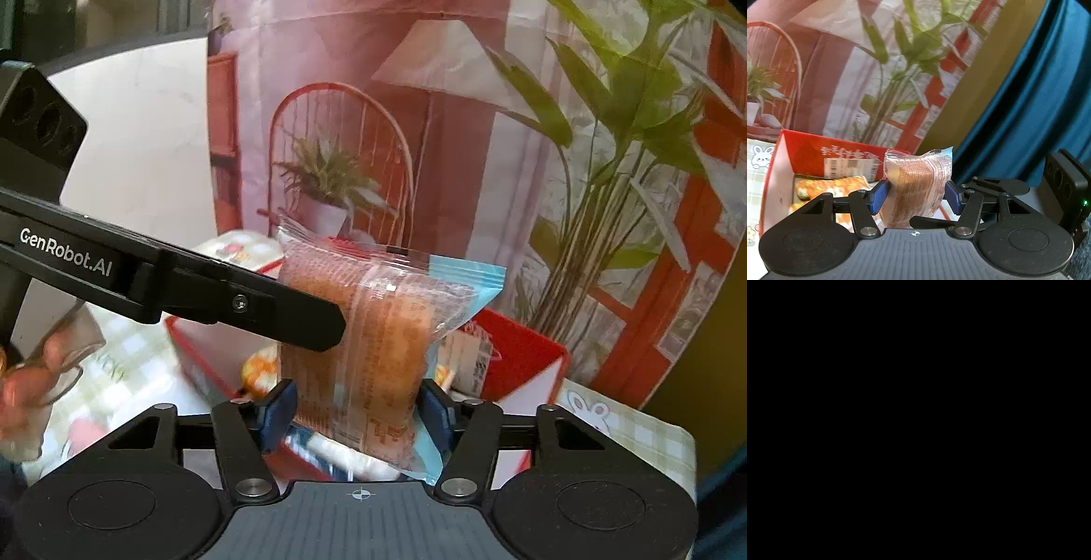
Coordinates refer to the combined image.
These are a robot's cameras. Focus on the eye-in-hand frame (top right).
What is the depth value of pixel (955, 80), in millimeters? About 540 mm.
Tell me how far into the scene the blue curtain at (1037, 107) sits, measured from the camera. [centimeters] Its depth is about 46.2 cm.
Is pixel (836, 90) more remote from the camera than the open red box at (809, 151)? yes
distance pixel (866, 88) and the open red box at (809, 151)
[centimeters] roughly 26.0 cm
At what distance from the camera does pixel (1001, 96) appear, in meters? About 0.659 m.
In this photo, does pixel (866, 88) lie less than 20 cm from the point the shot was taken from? no
